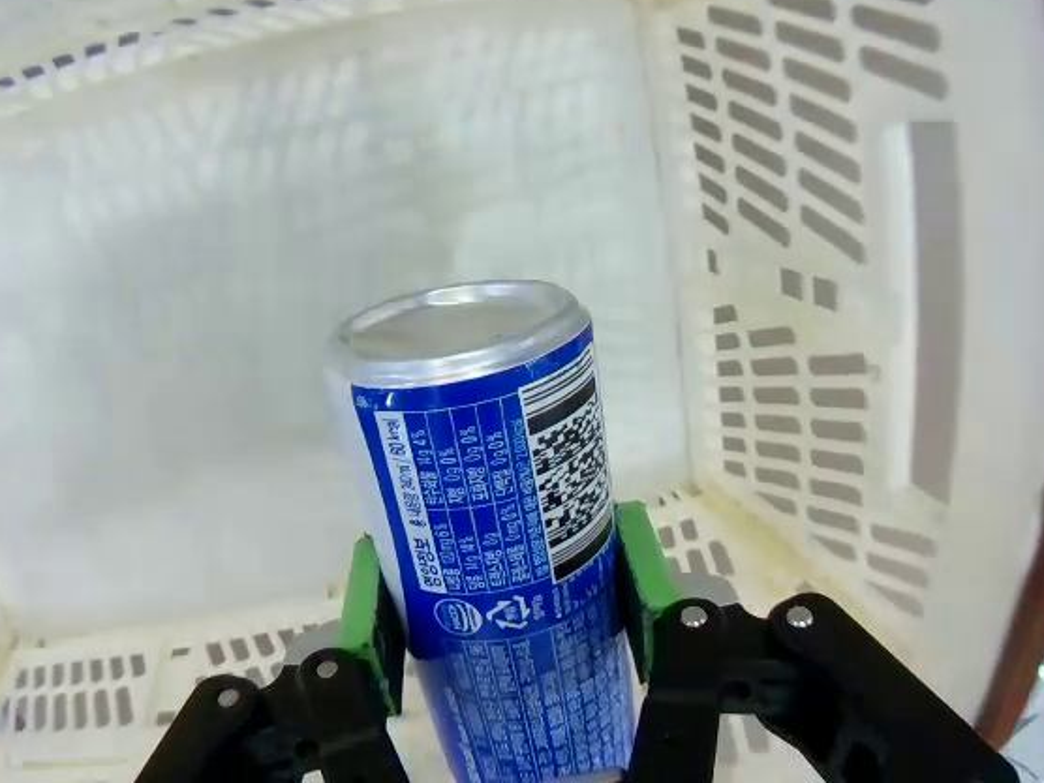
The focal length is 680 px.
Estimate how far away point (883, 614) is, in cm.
18.5
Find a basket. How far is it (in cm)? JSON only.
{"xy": [196, 121], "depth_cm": 23.0}
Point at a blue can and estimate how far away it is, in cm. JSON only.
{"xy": [462, 383], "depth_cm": 10.1}
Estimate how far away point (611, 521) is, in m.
0.12
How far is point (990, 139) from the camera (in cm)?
11.2
